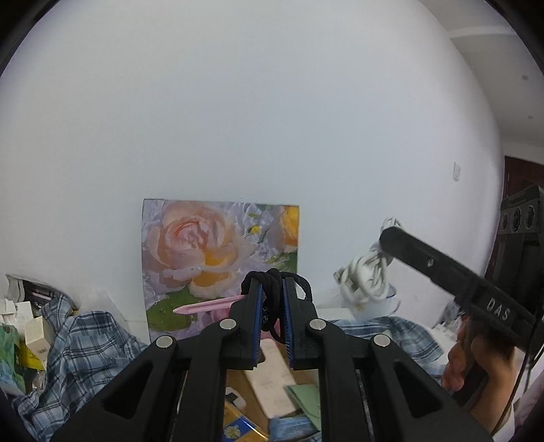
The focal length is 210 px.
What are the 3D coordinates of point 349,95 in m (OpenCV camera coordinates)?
(0.206, -0.354, 0.444)

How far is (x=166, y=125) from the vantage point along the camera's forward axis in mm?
326

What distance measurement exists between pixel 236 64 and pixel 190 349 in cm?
48.0

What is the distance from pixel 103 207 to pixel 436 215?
112.8cm

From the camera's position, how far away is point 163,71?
289 millimetres

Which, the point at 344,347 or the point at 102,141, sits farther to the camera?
the point at 102,141

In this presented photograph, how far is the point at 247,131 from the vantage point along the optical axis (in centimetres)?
38.5

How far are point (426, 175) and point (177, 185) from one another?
826 mm

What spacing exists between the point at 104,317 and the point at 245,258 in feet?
1.035

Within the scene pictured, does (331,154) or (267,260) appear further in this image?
(331,154)

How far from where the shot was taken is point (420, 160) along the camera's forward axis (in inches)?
23.40

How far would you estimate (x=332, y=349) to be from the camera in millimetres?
64

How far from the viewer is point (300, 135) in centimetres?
42.6

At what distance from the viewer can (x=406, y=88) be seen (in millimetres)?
504

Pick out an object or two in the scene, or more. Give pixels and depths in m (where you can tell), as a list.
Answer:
- pink stick [207, 305]: 0.129 m
- black hair tie [270, 301]
- cardboard box [248, 384]: 0.287 m
- blue plaid shirt [85, 354]
- cable [366, 275]
- green card [306, 400]: 0.235 m

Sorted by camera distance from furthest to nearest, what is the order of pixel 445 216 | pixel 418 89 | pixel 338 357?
pixel 445 216, pixel 418 89, pixel 338 357

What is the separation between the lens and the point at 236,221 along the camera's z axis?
0.377 m

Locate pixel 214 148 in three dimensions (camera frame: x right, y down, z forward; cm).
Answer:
(-11.2, -15.7, 37.1)
